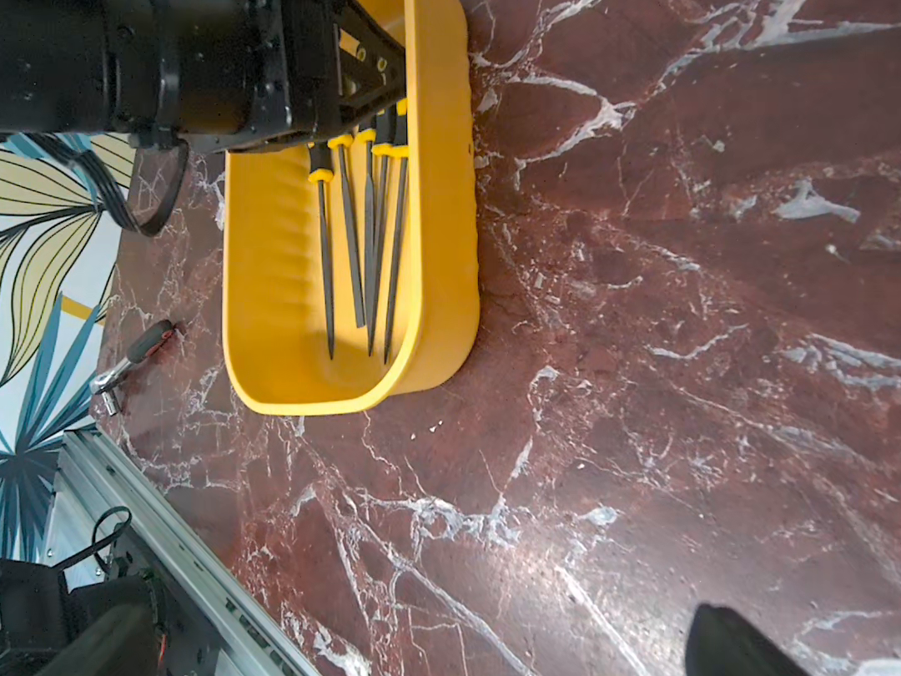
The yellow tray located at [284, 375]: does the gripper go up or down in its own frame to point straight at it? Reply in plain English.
You'd move down.
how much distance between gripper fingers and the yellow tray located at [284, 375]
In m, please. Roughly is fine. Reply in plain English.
approx 0.28 metres
